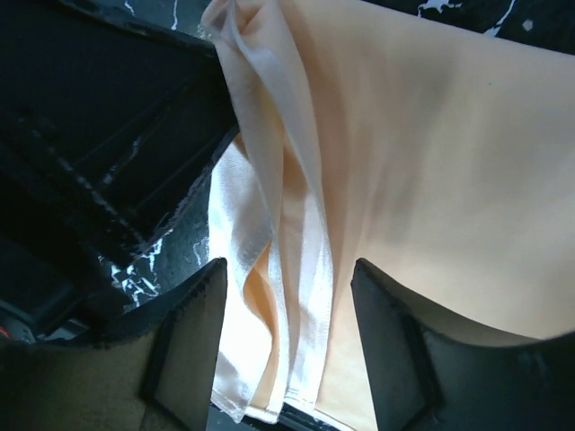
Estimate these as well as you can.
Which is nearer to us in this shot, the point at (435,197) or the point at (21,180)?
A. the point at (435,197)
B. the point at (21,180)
B
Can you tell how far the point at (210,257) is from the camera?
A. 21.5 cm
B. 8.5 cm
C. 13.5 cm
A
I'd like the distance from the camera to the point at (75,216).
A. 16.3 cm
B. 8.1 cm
B
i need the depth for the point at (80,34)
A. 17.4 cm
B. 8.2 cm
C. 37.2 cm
B
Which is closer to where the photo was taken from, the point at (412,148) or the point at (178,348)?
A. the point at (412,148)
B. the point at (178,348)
B
